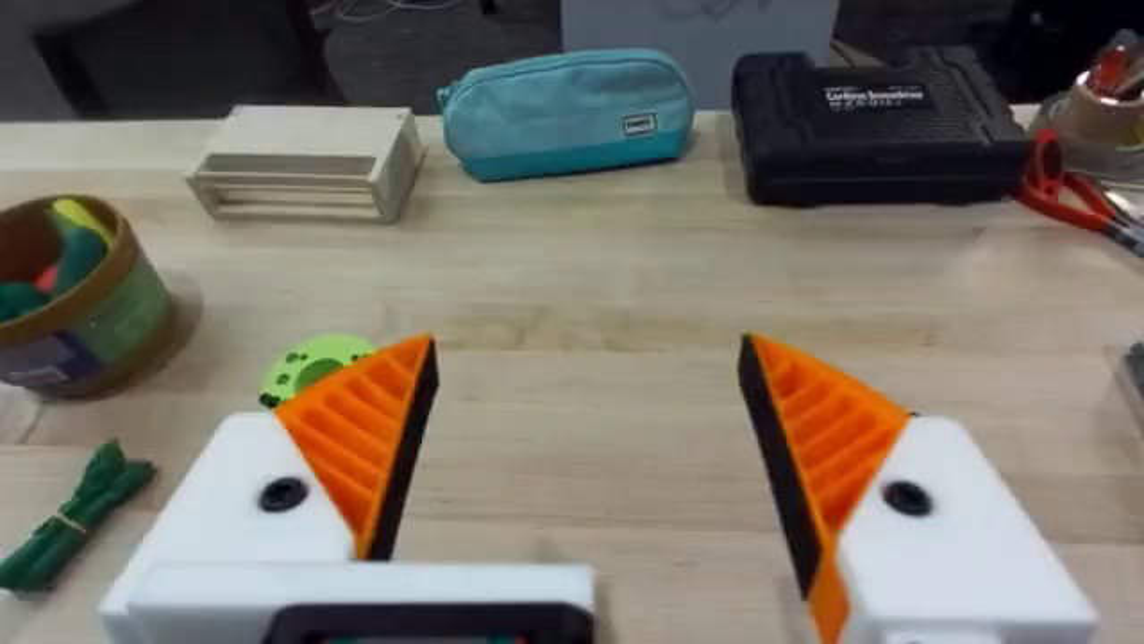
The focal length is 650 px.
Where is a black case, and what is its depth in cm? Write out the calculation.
Location: (860, 135)
Edges: (739, 132), (1015, 123)
Size in pixels = sqrt((1015 - 739)**2 + (132 - 123)**2) = 276 px
Actual size ~ 22.6 cm
Distance from the camera = focal length * actual size / size in pixels = 650 * 22.6 / 276 = 53.2 cm
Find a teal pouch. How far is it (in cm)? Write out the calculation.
Location: (585, 110)
Edges: (444, 128), (690, 97)
Size in pixels = sqrt((690 - 444)**2 + (128 - 97)**2) = 248 px
Actual size ~ 23.2 cm
Distance from the camera = focal length * actual size / size in pixels = 650 * 23.2 / 248 = 60.8 cm
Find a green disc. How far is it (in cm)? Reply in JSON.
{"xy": [324, 355], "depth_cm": 48.9}
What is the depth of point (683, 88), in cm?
61.2
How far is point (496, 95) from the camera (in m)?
0.594
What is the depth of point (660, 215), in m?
0.591
